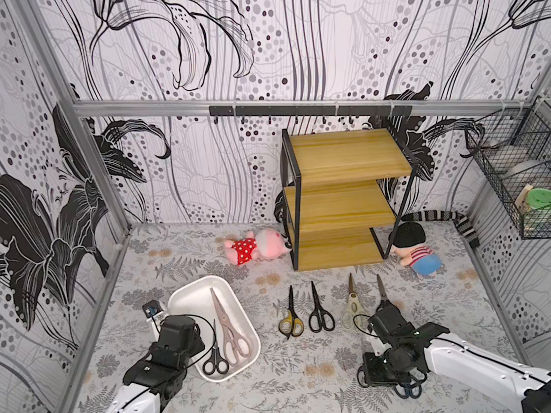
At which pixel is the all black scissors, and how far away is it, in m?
(320, 318), 1.001 m
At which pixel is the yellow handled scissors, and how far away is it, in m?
(293, 326), 0.980 m
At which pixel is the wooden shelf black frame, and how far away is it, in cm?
(344, 193), 109.3 cm
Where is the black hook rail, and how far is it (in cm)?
(213, 111), 92.5 cm
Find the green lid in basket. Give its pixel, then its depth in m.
(536, 198), 0.812 m
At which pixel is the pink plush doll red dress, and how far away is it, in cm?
(267, 243), 109.6 cm
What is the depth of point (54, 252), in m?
0.90
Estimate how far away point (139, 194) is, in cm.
117.8
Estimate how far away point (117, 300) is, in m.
1.05
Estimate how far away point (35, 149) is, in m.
0.82
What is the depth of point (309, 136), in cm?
102.3
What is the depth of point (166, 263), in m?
1.14
